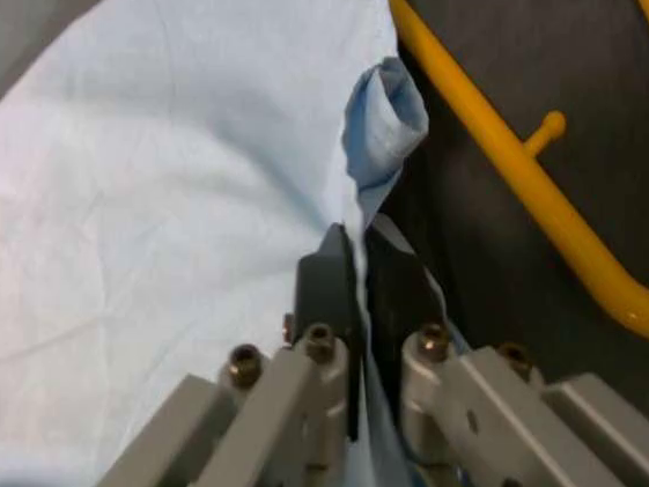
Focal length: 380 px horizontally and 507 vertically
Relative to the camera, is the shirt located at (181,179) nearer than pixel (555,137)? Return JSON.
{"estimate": false}
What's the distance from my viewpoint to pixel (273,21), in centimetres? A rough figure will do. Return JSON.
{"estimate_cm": 19}
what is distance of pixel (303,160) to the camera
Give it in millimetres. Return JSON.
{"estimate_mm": 176}
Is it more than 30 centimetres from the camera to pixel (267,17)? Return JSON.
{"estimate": false}
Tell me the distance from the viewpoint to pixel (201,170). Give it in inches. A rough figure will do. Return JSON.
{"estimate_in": 8}
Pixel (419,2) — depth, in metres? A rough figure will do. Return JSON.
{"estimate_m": 0.19}
